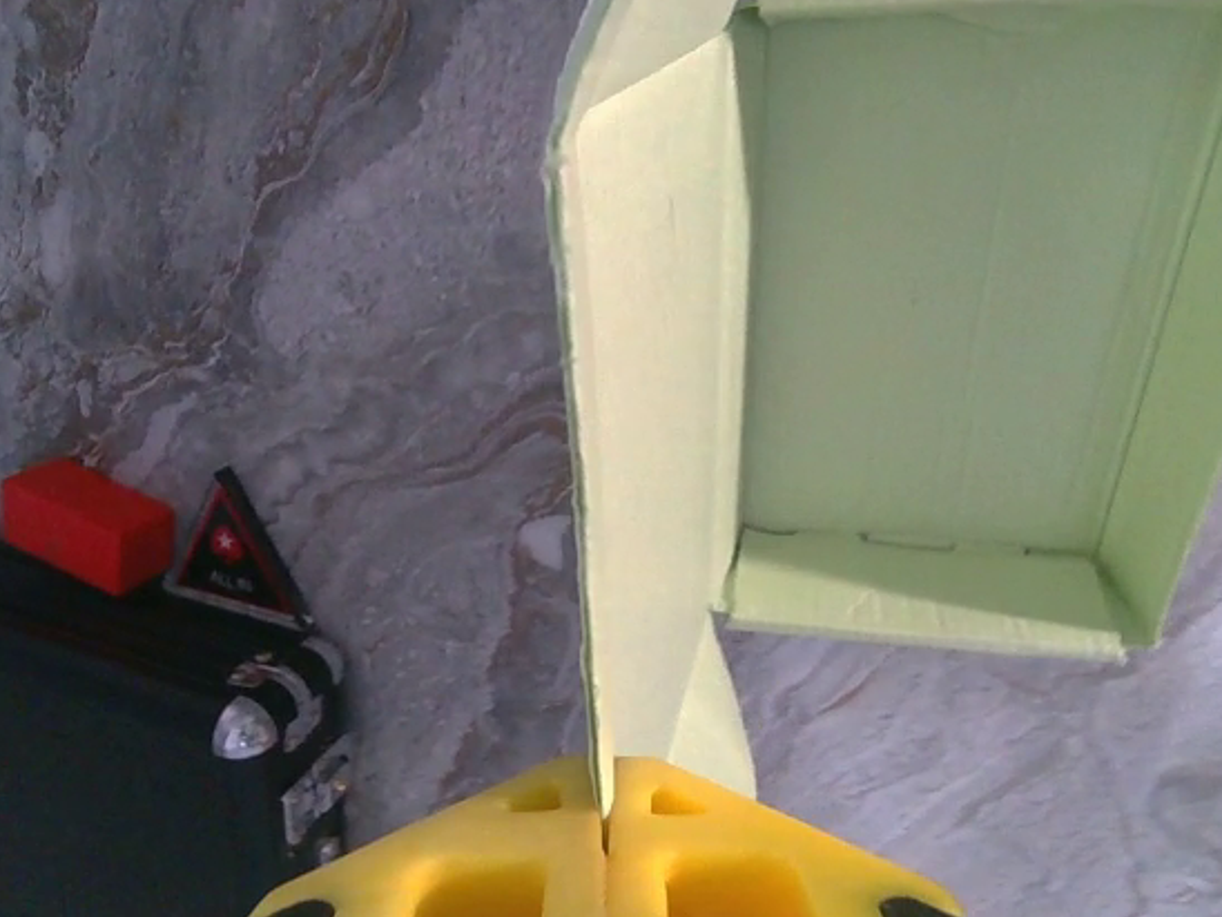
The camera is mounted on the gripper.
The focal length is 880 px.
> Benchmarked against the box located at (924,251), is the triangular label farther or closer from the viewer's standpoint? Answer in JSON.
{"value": "farther"}
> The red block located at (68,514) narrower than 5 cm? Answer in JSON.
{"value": true}
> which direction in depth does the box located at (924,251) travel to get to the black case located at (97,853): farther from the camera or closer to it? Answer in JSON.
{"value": "farther"}
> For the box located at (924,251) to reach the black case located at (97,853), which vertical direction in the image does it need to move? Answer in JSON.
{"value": "down"}
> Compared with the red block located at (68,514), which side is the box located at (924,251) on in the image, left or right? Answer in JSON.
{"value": "right"}
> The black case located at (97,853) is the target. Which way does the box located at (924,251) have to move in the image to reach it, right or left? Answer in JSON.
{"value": "left"}
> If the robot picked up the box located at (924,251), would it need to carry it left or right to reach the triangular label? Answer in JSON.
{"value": "left"}
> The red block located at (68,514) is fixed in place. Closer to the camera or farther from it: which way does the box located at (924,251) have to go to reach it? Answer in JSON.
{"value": "farther"}
